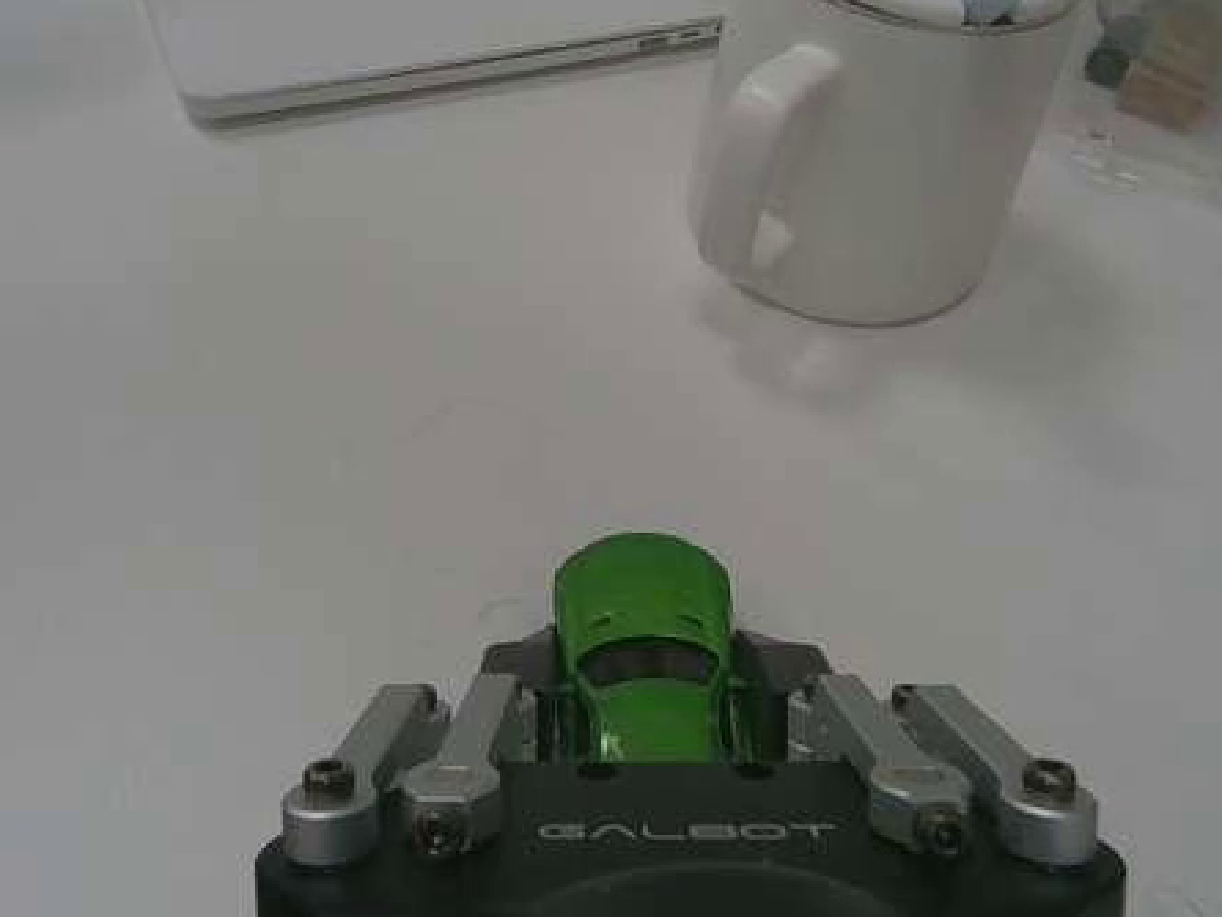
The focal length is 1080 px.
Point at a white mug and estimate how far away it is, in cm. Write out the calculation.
Pixel: (874, 119)
Endpoints: (721, 51), (1034, 136)
Size in pixels = sqrt((1034 - 721)**2 + (136 - 51)**2) = 324 px
True size ~ 8.3 cm
Distance from the camera = focal length * true size / size in pixels = 1080 * 8.3 / 324 = 27.7 cm
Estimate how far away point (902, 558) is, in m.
0.254
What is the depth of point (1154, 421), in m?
0.291
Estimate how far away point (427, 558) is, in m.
0.243
